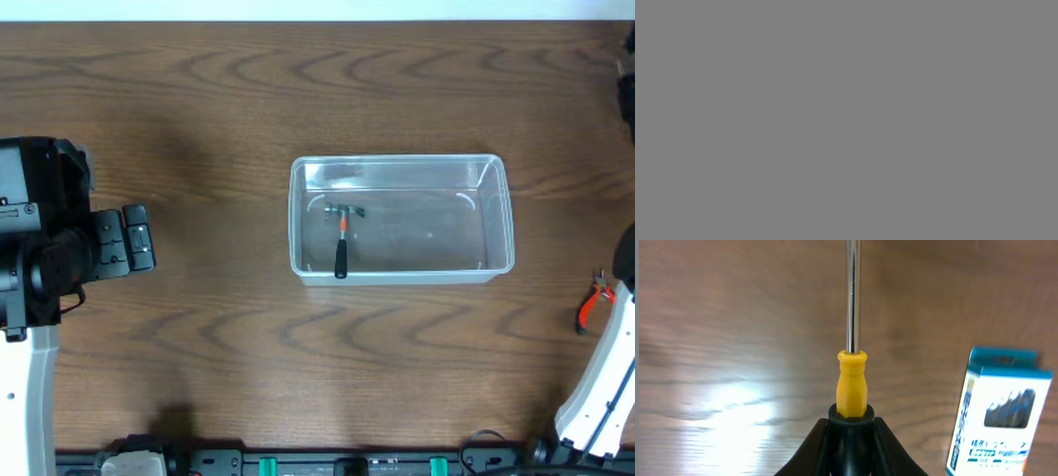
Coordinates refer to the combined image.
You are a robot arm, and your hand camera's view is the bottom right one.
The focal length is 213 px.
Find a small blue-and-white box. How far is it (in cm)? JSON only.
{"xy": [996, 413], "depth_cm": 21.1}
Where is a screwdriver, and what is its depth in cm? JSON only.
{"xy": [851, 380], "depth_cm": 8.0}
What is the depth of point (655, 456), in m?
0.215
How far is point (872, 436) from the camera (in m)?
0.080
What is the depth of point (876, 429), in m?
0.080
